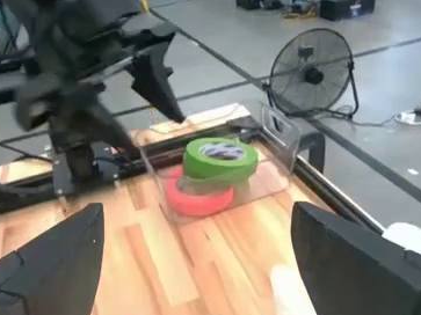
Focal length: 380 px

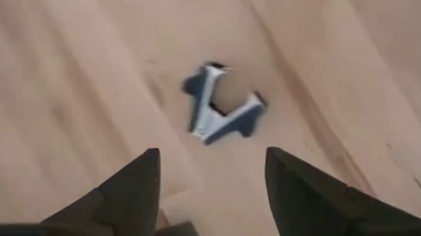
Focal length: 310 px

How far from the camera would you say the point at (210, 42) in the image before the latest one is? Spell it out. four hundred fifteen centimetres
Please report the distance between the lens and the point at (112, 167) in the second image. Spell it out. twenty-five centimetres
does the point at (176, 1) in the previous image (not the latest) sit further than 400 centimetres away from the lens yes
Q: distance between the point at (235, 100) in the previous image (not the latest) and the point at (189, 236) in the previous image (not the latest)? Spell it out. two hundred forty-one centimetres
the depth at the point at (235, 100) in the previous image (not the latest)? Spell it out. two hundred ninety-three centimetres
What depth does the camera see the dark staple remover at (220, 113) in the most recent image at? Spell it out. twenty centimetres
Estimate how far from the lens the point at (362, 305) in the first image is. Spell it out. eight centimetres
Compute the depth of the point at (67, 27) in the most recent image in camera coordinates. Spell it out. twenty-three centimetres
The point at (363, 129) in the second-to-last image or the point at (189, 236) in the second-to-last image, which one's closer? the point at (189, 236) in the second-to-last image
